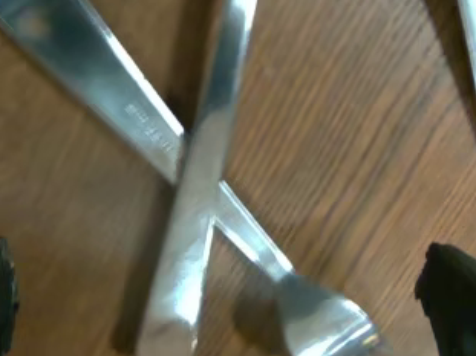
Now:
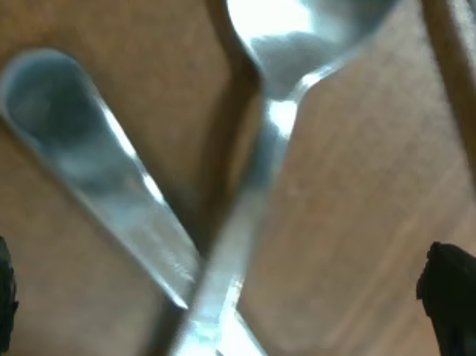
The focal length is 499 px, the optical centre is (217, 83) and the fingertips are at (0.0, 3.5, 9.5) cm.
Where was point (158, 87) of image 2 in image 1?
out of view
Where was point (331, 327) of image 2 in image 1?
[318, 201]
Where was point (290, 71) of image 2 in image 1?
out of view
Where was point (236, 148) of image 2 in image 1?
[209, 32]
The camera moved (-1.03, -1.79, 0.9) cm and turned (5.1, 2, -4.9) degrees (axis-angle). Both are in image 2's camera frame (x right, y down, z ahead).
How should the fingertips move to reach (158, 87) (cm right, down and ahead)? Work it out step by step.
Same point in image 1: out of view, so can't triangulate
Estimated depth: about 11.2 cm
Right of the camera = (x - centre x) * depth / focal length = (158 - 217) * 11.2 / 499 = -1.3 cm
Down from the camera = (y - centre y) * depth / focal length = (87 - 83) * 11.2 / 499 = 0.1 cm
From the fingertips = (right, down, depth) - fingertips = (-1.3, 0.1, 11.2) - (0.0, 3.5, 9.5) = (-1.3, -3.4, 1.7) cm
Between the fingers? no
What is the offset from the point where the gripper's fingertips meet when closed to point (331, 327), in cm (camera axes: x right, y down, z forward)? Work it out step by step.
Same point in image 1: (318, 201)
Lens distortion: small
Without the rotation = (318, 201) rotated by (-5.1, -2, 4.9) degrees = (290, 256)
Disparity in y = 256 - 327 = -71 px
Pixels from centre = 256 - 83 = 173 px
Depth = (focal length * move down - pixels from centre * move ahead) / disparity = (499 * (-1.79) - 173 * 0.9) / (-71) = (-893.21 - 155.7) / (-71) = -1048.91 / (-71) = 14.8 cm
Right of the camera = (x - centre x) * depth / focal length = (331 - 217) * 14.8 / 499 = 3.4 cm
Down from the camera = (y - centre y) * depth / focal length = (327 - 83) * 14.8 / 499 = 7.2 cm
From the fingertips = (right, down, depth) - fingertips = (3.4, 7.2, 14.8) - (0.0, 3.5, 9.5) = (3.4, 3.7, 5.3) cm
Between the fingers? no
